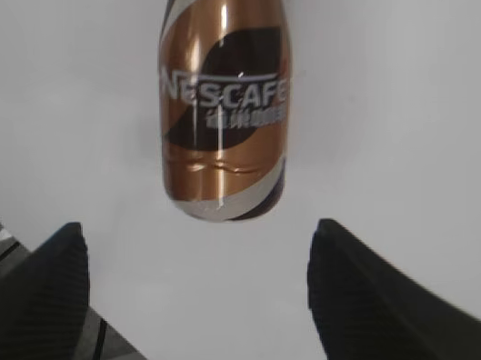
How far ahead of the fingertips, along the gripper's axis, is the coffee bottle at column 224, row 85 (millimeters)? roughly 63 mm
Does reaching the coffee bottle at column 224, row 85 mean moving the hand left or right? right
